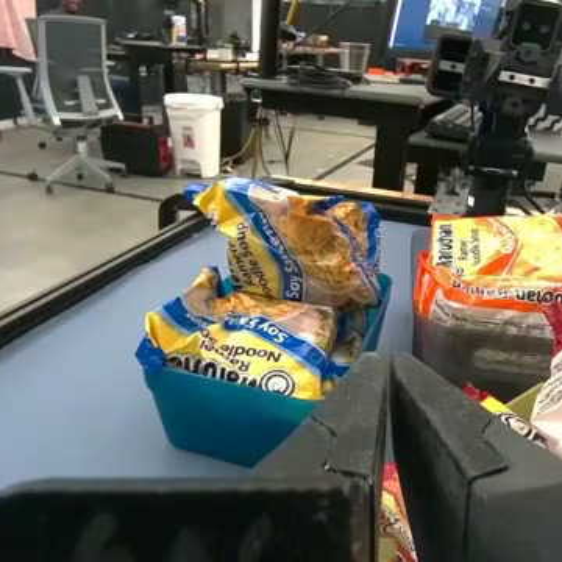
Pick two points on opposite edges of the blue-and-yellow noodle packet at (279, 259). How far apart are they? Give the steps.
Actual size ≈ 7.5 cm
Edge pixels: (273, 297), (291, 191)
Size in pixels = √((291 - 273)² + (297 - 191)²) = 108 px
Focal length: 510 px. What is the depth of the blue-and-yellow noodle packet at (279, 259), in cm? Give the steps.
Distance from the camera = focal length · actual size / size in pixels = 510 · 7.5 / 108 = 35.4 cm
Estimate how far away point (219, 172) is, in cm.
409.3
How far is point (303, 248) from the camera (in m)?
0.34
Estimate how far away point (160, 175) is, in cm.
396.3
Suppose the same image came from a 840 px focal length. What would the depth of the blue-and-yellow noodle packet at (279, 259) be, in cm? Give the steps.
Distance from the camera = focal length · actual size / size in pixels = 840 · 7.5 / 108 = 58.3 cm
